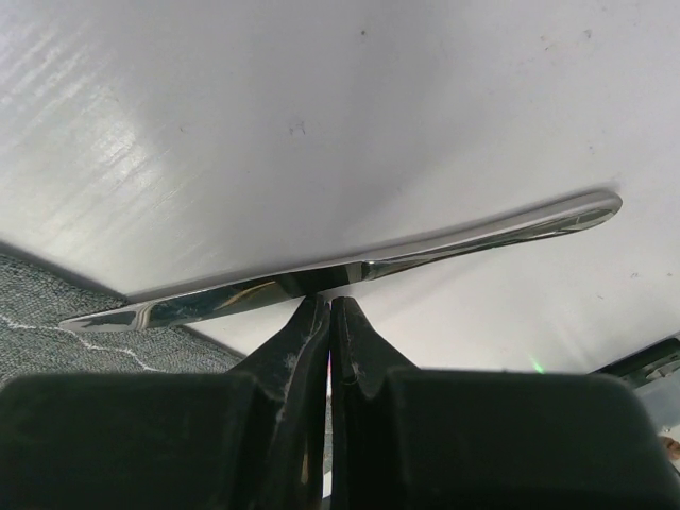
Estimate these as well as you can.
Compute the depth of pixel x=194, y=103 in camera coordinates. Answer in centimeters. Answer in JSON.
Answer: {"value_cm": 8.6}
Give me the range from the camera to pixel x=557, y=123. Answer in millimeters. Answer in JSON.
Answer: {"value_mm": 118}
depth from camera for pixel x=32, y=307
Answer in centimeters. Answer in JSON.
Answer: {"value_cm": 11.3}
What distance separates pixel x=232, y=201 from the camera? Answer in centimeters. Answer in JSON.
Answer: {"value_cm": 10.7}
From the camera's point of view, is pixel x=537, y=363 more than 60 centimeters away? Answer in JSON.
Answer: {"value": false}
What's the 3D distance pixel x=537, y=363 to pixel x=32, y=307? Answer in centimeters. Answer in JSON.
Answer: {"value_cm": 26.7}
